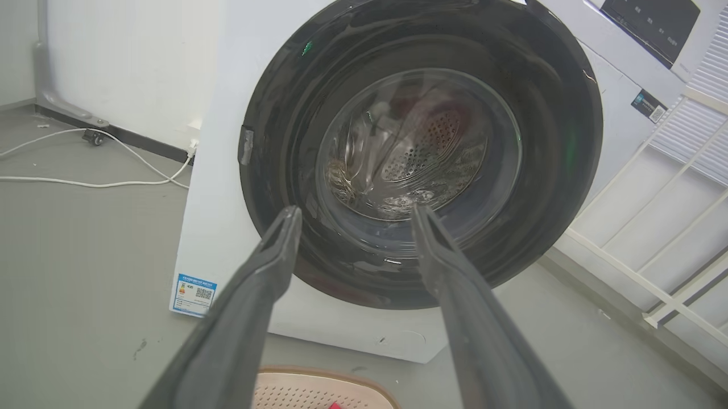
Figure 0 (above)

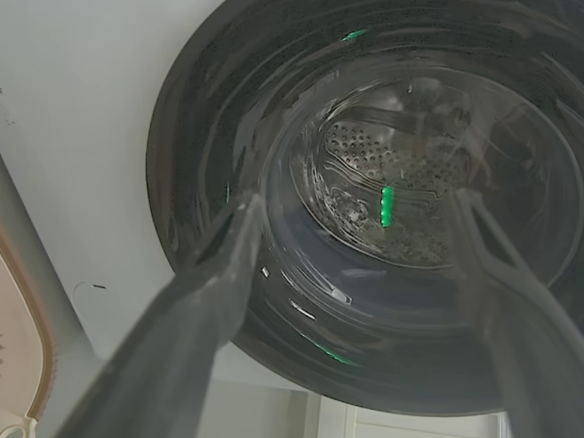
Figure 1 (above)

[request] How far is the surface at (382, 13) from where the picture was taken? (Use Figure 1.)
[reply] 12.5 inches.
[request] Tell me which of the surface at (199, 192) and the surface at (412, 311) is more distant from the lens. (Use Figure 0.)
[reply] The surface at (412, 311).
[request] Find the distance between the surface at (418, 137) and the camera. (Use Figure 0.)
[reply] 17.2 inches.
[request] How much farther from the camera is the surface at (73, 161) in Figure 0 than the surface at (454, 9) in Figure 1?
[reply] 20.0 inches.
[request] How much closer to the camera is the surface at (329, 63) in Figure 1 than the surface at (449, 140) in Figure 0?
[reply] 2.9 inches.
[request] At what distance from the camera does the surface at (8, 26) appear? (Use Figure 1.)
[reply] 18.5 inches.
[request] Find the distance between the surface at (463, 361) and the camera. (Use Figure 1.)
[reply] 19.1 inches.
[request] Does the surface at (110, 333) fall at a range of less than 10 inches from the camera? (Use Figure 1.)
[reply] No.
